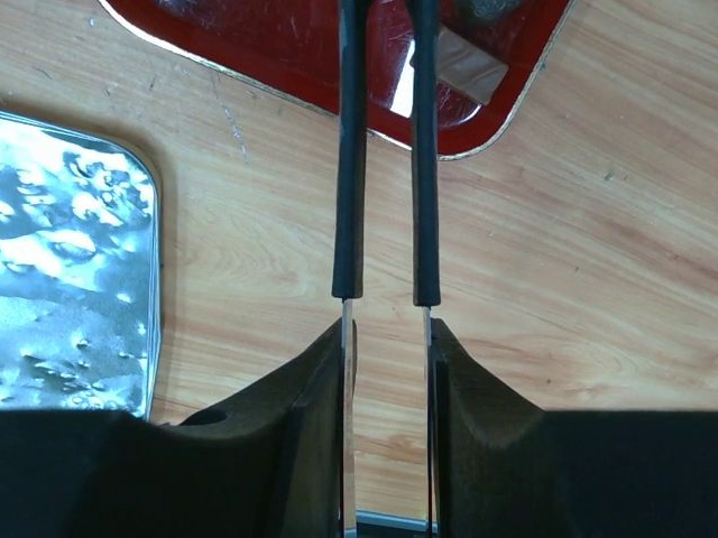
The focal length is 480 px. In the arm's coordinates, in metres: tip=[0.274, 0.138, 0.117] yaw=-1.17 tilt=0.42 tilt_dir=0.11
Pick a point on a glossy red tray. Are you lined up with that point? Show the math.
Glossy red tray: pixel (266, 39)
Spot straight below the gripper: (372, 216)
Offset right in the image: about -0.040 m
Offset up in the image: about 0.079 m
Image right, in the arm's axes = (cos(yaw), sin(yaw)) = (cos(-1.17), sin(-1.17)) = (0.390, -0.921)
Image up, in the arm's axes = (-sin(yaw), cos(yaw)) = (0.921, 0.390)
Move = offset right * image right + offset up * image up = -0.040 * (0.390, -0.921) + 0.079 * (0.921, 0.390) = (0.057, 0.068) m
Target = tip + move = (0.274, 0.138) + (0.057, 0.068) = (0.331, 0.206) m
Length of the move = sqrt(0.057^2 + 0.068^2) = 0.089 m
Lined up (within 0.02 m)? 0.089 >= 0.02, so no
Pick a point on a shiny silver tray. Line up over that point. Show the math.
Shiny silver tray: pixel (48, 202)
Spot straight below the gripper: (372, 216)
Offset right in the image: about -0.145 m
Offset up in the image: about 0.014 m
Image right, in the arm's axes = (cos(yaw), sin(yaw)) = (cos(-1.17), sin(-1.17)) = (0.390, -0.921)
Image up, in the arm's axes = (-sin(yaw), cos(yaw)) = (0.921, 0.390)
Move = offset right * image right + offset up * image up = -0.145 * (0.390, -0.921) + 0.014 * (0.921, 0.390) = (-0.044, 0.139) m
Target = tip + move = (0.274, 0.138) + (-0.044, 0.139) = (0.230, 0.277) m
Length of the move = sqrt((-0.044)^2 + 0.139^2) = 0.146 m
Lined up before the move (within 0.02 m)? 0.146 >= 0.02, so no
